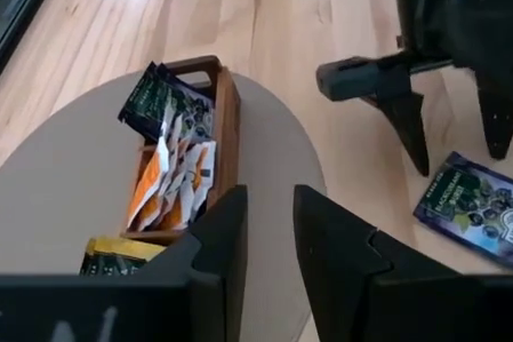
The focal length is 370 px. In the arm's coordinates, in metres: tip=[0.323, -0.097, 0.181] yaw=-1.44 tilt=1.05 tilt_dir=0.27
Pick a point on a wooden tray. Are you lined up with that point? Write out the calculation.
Wooden tray: pixel (225, 112)
Spot straight below the gripper: (319, 335)
Offset right in the image ≈ -0.054 m
Offset up in the image ≈ 0.170 m
Image right, in the arm's axes = (cos(yaw), sin(yaw)) = (cos(-1.44), sin(-1.44)) = (0.130, -0.991)
Image up, in the arm's axes = (-sin(yaw), cos(yaw)) = (0.991, 0.130)
Move = offset right * image right + offset up * image up = -0.054 * (0.130, -0.991) + 0.170 * (0.991, 0.130) = (0.161, 0.076) m
Target = tip + move = (0.323, -0.097) + (0.161, 0.076) = (0.484, -0.021) m
Length of the move = sqrt(0.161^2 + 0.076^2) = 0.178 m
Lined up (within 0.02 m)? 0.178 >= 0.02, so no
